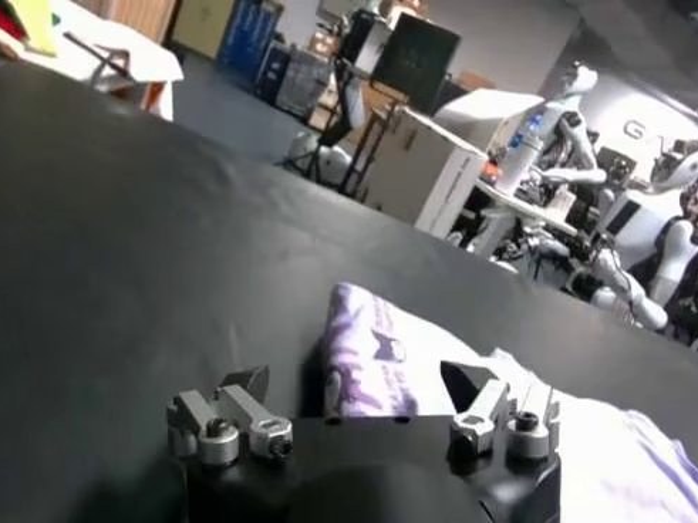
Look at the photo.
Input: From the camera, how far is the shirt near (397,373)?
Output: Estimated at 24.4 cm.
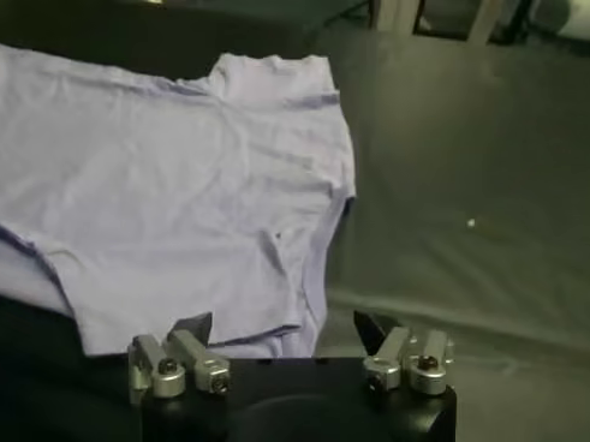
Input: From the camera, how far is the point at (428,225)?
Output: Estimated at 43.1 cm.
